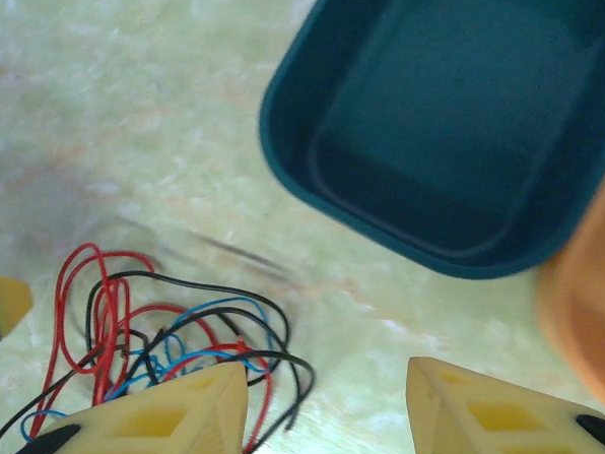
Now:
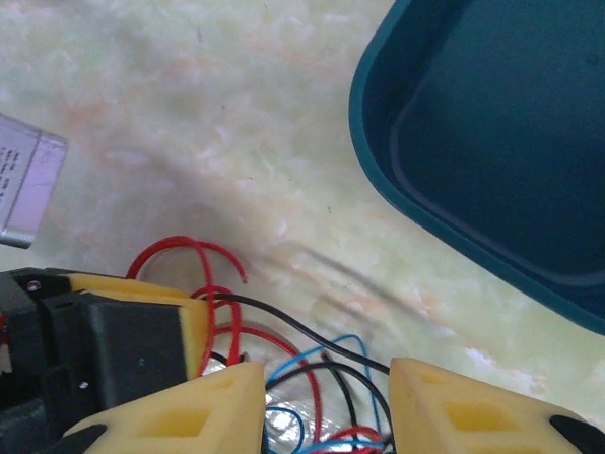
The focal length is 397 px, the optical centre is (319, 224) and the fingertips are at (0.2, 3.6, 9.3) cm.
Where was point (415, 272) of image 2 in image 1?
[338, 260]
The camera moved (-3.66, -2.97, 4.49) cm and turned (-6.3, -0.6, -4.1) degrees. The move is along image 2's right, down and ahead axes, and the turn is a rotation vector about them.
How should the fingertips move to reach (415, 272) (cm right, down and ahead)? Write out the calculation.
In image 1: (338, 260)
Lens distortion: small
With the camera's turn undone = (338, 260) rotated by (6.3, 0.6, 4.1) degrees = (341, 218)
Parallax in x = 341 - 415 = -74 px
Pixels from centre = 341 - 319 = 22 px
Depth = (focal length * move right - pixels from centre * move ahead) / parallax = (397 * (-3.66) - 22 * 4.49) / (-74) = (-1453.02 - 98.78) / (-74) = -1551.8 / (-74) = 21.0 cm
Right of the camera = (x - centre x) * depth / focal length = (415 - 319) * 21.0 / 397 = 5.1 cm
Down from the camera = (y - centre y) * depth / focal length = (272 - 224) * 21.0 / 397 = 2.5 cm
Offset = (right, down, depth) - fingertips = (5.1, 2.5, 21.0) - (0.2, 3.6, 9.3) = (4.9, -1.1, 11.7) cm
Between the fingers? no
